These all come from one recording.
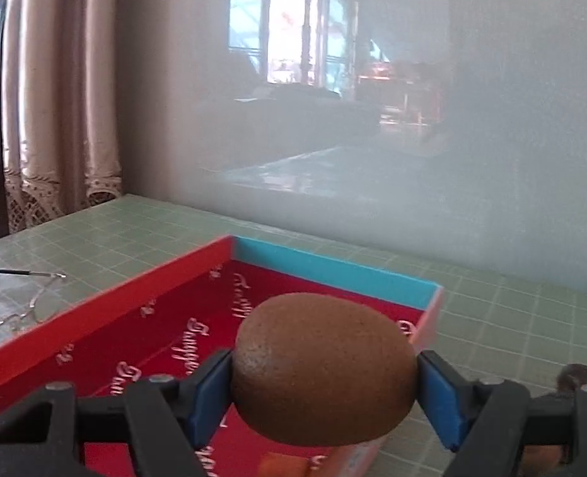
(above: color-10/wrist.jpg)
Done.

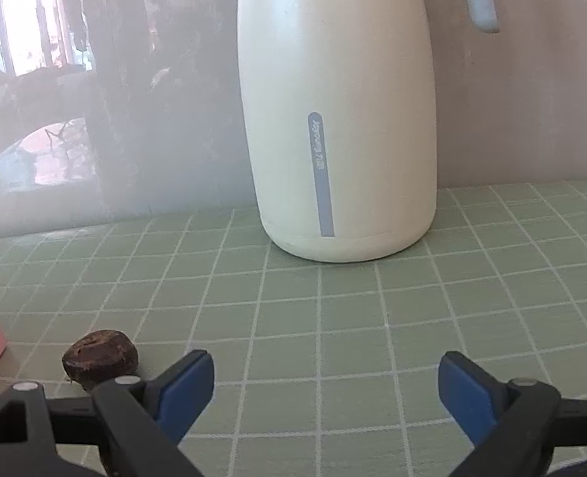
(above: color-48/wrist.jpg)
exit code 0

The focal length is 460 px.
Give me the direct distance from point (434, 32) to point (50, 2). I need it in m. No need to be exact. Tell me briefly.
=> They're about 0.34 meters apart.
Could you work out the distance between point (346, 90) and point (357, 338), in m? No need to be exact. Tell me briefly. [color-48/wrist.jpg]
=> About 0.13 meters apart.
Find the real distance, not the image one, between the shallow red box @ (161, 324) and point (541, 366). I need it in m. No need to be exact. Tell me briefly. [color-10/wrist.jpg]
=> Somewhere around 0.26 meters.
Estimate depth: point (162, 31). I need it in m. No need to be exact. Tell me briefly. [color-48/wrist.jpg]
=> Roughly 0.37 meters from the viewpoint.
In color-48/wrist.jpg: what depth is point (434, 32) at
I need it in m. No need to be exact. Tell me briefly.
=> The camera is 0.34 meters from point (434, 32).
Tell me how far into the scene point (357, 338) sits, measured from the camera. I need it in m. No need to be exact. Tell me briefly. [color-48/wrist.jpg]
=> It's about 0.24 meters away.
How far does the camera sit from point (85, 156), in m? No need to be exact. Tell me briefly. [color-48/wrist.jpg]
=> That's 0.42 meters.
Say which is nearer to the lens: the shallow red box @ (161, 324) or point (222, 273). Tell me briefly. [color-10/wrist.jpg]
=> The shallow red box @ (161, 324) is the nearer one.
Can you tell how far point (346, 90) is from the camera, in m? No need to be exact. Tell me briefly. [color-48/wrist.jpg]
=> That's 0.25 meters.
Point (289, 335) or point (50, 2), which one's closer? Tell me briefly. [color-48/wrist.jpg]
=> Point (289, 335) is nearer.
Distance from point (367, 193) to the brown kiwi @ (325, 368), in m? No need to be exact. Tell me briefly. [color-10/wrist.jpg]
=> That's roughly 0.43 meters.
